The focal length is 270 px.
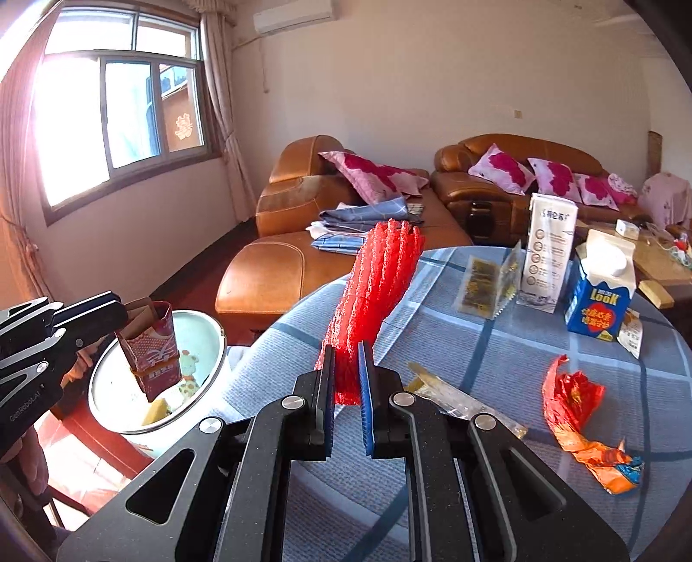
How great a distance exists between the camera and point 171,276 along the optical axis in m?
1.694

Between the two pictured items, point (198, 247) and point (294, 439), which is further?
point (198, 247)

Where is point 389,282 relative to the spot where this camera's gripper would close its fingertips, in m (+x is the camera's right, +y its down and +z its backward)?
(0.024, -0.037, -0.009)

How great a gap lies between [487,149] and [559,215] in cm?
220.5

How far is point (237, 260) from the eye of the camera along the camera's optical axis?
103.2 centimetres

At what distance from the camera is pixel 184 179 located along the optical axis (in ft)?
5.783

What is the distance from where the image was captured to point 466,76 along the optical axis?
175.6 cm

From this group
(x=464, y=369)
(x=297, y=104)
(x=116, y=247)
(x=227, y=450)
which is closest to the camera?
(x=227, y=450)

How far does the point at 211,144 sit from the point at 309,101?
40.29 inches

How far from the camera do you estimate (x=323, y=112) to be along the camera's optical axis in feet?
7.157

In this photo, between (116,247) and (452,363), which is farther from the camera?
(116,247)

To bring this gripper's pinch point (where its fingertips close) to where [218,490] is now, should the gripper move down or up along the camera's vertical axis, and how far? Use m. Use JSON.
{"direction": "down", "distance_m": 0.018}

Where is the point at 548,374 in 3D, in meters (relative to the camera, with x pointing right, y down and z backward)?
(0.167, 0.073, -0.159)

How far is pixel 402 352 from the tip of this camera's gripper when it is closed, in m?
0.122

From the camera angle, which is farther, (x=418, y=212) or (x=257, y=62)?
(x=257, y=62)

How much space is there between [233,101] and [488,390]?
3.078 m

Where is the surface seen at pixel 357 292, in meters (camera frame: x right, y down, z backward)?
(0.008, 0.005, -0.140)

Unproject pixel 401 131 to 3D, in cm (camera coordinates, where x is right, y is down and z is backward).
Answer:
(55.7, -143.6, -217.8)

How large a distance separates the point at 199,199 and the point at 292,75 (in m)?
1.505

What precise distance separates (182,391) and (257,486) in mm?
462

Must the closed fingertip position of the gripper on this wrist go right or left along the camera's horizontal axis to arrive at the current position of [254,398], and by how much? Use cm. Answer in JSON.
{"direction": "left", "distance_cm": 7.3}

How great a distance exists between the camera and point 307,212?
1191 millimetres

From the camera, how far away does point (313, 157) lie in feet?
4.479

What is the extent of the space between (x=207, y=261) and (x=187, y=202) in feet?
1.759

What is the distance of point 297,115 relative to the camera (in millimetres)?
2216

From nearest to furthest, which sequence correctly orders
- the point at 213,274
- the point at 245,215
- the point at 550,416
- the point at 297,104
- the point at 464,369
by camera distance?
the point at 550,416, the point at 464,369, the point at 213,274, the point at 297,104, the point at 245,215

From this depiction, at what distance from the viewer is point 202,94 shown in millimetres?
1795
